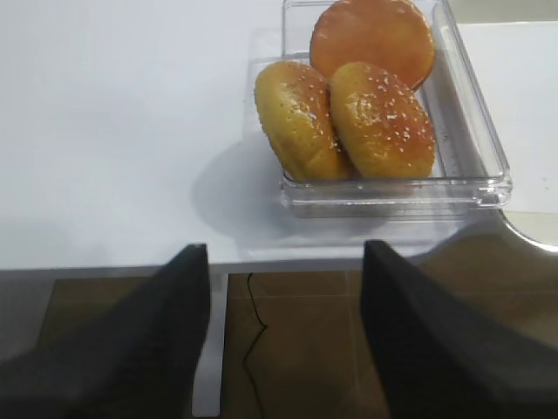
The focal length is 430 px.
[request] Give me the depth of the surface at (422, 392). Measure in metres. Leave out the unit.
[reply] 0.078
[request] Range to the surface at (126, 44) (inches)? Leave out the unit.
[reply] 16.3
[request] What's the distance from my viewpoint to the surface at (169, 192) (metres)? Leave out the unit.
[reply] 0.310
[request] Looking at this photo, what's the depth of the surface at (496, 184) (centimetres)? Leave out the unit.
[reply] 24.3
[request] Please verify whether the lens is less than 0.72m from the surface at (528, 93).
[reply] Yes.
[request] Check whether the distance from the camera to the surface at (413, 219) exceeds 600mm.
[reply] No.
